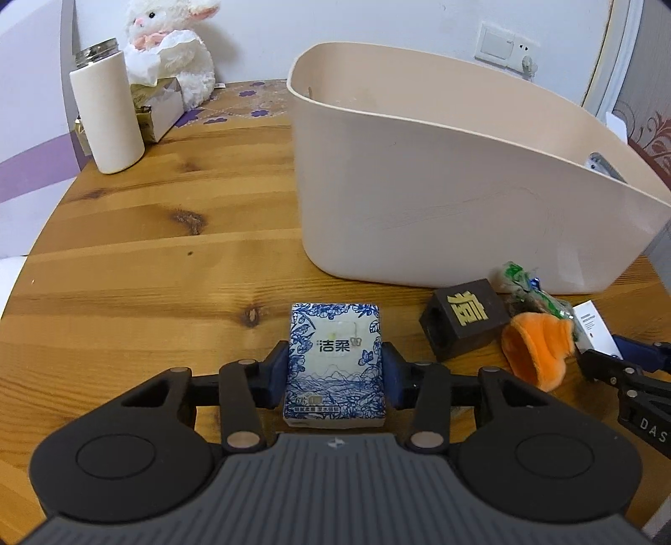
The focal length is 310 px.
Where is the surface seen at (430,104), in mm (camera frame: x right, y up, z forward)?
(95, 170, 273)

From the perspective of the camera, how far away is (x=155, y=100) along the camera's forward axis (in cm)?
29.7

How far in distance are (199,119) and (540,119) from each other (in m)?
0.433

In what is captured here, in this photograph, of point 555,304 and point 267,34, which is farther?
point 267,34

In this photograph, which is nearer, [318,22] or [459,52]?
[318,22]

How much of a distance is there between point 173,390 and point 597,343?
25.2 cm

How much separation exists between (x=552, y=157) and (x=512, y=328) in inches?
3.91

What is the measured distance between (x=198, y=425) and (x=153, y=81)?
0.400 meters

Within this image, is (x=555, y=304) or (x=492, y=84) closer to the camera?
(x=555, y=304)

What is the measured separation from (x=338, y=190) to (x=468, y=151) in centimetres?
6.0

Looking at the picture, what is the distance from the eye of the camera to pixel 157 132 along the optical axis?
319mm

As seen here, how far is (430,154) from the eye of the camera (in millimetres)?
115

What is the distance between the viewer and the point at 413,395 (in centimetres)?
10.0

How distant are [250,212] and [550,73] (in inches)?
30.61

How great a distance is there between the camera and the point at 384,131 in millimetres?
110

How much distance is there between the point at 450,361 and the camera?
6.79 inches

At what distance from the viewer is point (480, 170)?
11.7 centimetres

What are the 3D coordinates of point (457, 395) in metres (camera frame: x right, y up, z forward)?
(0.040, -0.040, 0.092)

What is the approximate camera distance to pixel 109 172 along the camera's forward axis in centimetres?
27.7

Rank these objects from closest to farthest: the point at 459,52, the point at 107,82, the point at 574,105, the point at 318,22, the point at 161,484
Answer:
the point at 161,484 < the point at 107,82 < the point at 574,105 < the point at 318,22 < the point at 459,52

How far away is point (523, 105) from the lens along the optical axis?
256mm

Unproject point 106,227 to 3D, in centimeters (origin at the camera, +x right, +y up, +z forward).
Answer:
(-20.8, 4.1, 22.6)

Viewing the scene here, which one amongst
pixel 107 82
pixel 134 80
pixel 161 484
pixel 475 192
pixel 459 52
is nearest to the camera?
pixel 161 484
